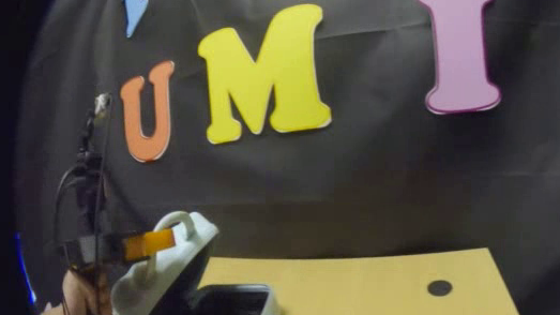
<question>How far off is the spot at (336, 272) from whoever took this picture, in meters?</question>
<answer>approx. 0.835 meters</answer>
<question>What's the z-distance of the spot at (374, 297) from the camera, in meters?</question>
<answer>approx. 0.688 meters</answer>
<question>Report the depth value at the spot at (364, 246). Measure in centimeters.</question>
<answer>approx. 84.8 centimeters</answer>
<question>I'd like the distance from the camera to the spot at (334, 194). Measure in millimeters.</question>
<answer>approx. 840 millimeters</answer>
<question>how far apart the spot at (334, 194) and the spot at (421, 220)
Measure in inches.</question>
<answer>approx. 8.8 inches</answer>
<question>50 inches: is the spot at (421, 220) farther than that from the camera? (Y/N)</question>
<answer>N</answer>
